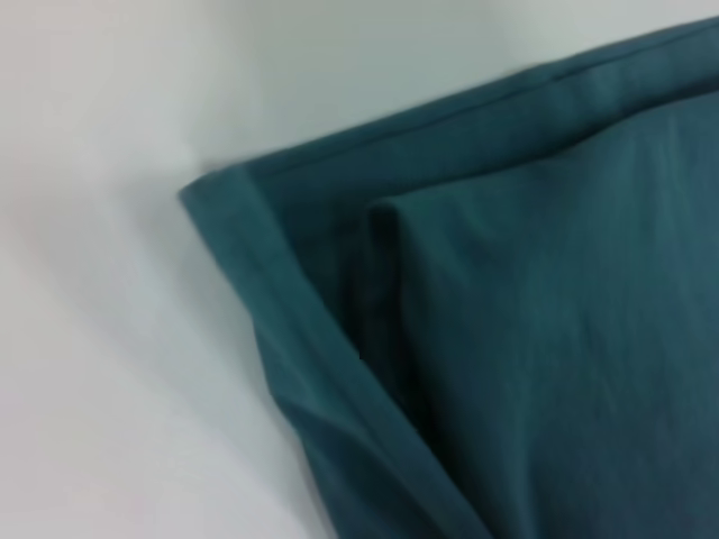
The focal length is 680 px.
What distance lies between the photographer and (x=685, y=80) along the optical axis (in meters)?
0.272

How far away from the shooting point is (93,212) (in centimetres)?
16.7

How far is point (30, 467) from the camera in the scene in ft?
0.503

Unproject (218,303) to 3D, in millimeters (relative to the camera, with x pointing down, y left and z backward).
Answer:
(8, 35, -179)

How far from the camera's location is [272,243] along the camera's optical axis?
181 millimetres

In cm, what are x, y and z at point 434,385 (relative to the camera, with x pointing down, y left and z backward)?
(2.9, -2.1, -17.8)

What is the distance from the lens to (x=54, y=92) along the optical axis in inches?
6.55

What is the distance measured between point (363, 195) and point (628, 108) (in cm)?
12.0

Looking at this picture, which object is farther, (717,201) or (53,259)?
(717,201)

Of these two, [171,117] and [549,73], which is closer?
[171,117]

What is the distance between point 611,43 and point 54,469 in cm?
23.5

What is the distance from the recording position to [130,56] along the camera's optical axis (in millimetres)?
176

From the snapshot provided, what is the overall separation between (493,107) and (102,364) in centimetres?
14.5

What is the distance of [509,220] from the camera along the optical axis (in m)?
0.198

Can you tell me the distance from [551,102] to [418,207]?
86mm

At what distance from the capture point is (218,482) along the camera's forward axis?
0.173 meters

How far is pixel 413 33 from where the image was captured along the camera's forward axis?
0.218 metres

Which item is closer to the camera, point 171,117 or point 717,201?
point 171,117

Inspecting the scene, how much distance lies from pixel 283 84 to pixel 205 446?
0.101 metres

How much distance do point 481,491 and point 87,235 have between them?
119 mm

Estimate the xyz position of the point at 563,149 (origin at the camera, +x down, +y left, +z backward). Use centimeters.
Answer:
(-4.2, -7.1, -23.0)
